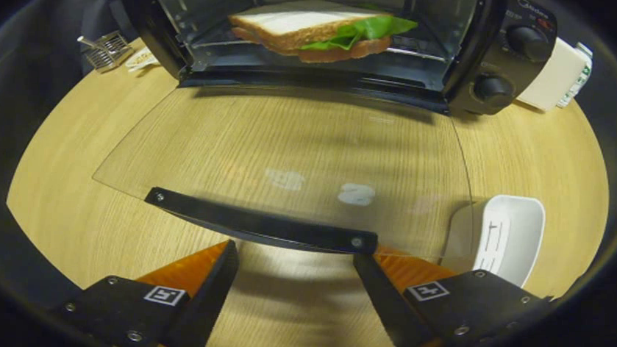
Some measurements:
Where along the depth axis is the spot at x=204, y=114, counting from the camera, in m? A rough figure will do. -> 0.25 m.
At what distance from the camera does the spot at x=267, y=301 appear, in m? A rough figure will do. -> Close to 0.16 m.
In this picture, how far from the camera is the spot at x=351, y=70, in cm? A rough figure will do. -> 21 cm, roughly.
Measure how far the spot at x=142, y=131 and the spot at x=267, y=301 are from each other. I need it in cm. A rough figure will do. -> ~26 cm
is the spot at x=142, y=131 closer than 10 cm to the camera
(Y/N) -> N
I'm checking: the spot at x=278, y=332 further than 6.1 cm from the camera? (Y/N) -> Y
